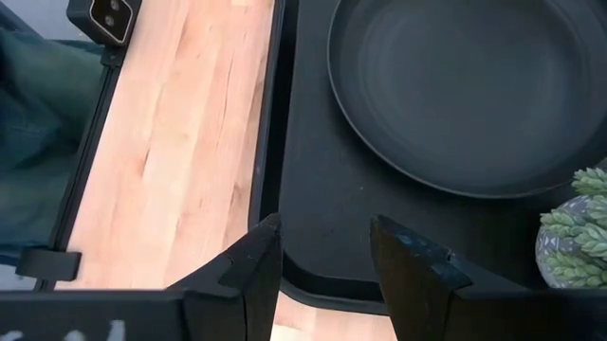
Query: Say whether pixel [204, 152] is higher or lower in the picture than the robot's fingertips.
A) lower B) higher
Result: B) higher
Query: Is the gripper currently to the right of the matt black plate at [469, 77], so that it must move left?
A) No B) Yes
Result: A) No
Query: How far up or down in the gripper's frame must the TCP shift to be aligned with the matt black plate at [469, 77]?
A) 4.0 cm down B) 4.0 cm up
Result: B) 4.0 cm up
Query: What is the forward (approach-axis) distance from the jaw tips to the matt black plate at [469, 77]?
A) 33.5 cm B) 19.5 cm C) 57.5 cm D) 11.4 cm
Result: B) 19.5 cm
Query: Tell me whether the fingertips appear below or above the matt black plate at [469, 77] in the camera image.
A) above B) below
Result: B) below
